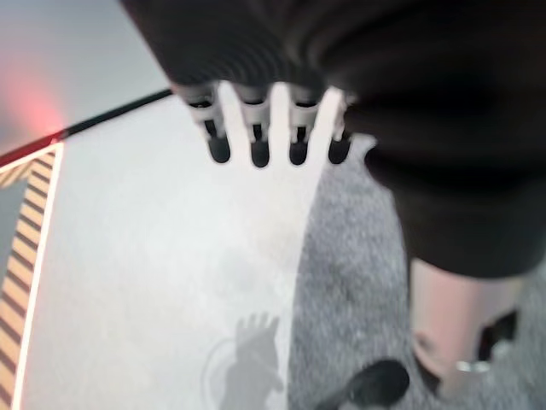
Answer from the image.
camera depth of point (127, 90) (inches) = 38.4
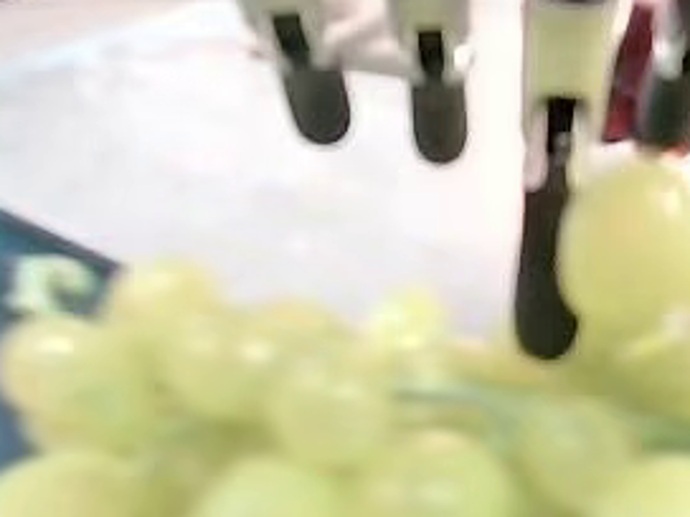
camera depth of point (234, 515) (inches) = 5.1
